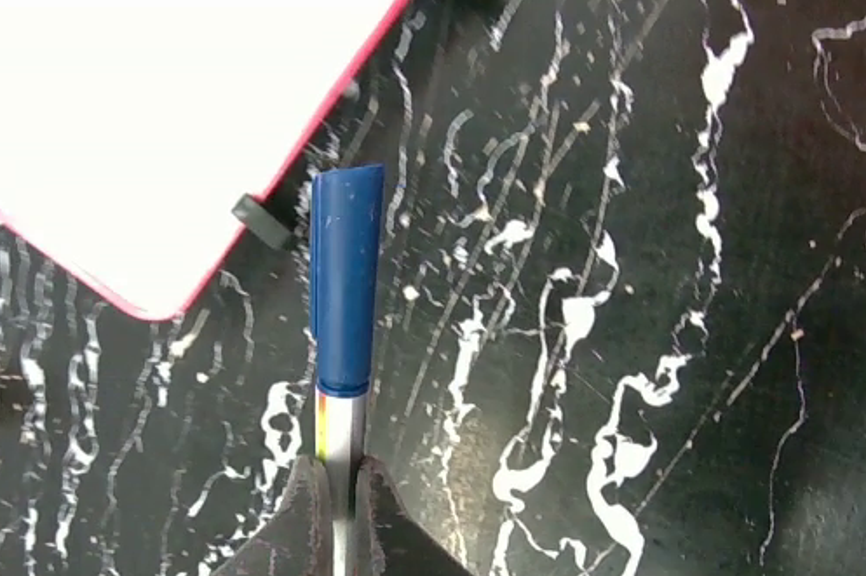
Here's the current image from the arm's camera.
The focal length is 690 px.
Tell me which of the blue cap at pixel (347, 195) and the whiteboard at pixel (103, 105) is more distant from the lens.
the whiteboard
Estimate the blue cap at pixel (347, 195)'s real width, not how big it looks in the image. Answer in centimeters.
1.2cm
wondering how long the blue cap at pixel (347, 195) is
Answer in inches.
1.6in
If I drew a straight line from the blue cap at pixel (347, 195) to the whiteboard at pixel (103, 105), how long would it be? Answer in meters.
0.273m
